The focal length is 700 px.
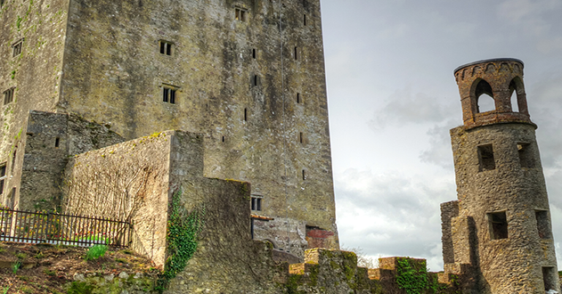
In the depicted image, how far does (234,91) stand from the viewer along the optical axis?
3364 centimetres

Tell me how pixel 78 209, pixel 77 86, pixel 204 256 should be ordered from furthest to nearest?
pixel 77 86
pixel 78 209
pixel 204 256

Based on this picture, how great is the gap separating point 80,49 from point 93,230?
11.9 m

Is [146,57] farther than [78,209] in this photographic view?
Yes

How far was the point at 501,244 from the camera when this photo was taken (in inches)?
958

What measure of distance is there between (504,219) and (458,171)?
254 centimetres

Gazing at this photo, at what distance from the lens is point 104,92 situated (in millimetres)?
29232

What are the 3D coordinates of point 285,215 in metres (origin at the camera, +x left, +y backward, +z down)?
(-0.22, -33.19, 3.21)

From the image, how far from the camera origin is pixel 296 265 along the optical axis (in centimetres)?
2063

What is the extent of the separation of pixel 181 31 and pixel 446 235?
49.5 feet

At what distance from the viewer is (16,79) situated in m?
31.1

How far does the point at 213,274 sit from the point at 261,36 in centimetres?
1945

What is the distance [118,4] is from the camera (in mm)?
30831

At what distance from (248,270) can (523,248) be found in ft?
33.9

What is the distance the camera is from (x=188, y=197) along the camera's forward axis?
18.6 m

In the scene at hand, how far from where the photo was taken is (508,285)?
78.4 feet

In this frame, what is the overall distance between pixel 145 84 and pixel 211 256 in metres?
14.0

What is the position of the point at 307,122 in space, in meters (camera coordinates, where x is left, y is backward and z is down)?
(-1.38, -36.06, -1.26)

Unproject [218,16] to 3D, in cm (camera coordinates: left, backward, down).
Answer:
(300, -3415, -632)

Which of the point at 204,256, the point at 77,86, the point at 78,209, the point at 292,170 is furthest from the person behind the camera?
the point at 292,170

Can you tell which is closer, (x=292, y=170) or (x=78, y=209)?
(x=78, y=209)

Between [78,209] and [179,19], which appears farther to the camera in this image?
[179,19]

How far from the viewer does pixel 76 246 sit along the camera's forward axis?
18.2m
